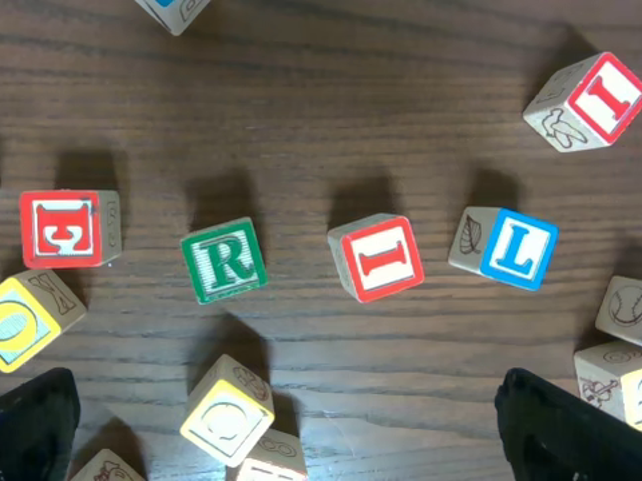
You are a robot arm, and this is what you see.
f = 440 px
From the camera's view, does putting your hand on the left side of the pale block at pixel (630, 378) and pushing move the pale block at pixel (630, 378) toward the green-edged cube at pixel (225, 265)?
no
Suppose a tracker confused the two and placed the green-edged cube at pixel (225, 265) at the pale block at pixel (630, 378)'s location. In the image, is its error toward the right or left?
right
